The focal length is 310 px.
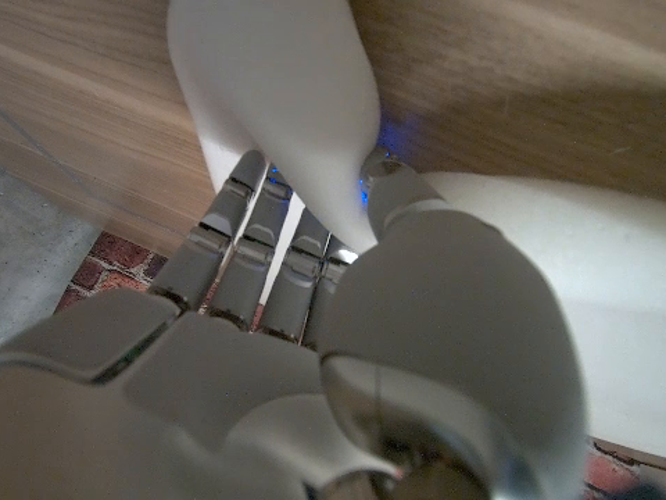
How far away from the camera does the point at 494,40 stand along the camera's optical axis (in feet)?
0.263

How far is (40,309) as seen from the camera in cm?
61.5

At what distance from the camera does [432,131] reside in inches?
4.22

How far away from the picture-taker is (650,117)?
0.086 metres

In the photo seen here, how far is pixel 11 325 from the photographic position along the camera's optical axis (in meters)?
0.585

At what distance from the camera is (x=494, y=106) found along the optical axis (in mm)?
94

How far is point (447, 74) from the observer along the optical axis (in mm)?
90

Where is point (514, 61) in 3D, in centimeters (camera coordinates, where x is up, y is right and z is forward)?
(4.3, 4.4, 8.3)

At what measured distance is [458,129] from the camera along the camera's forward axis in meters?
0.104

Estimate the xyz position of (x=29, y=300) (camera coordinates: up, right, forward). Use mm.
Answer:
(-101, -658, 601)

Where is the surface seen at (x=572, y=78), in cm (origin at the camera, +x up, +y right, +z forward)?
(3.8, 5.7, 8.3)

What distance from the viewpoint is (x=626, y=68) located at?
0.077 metres
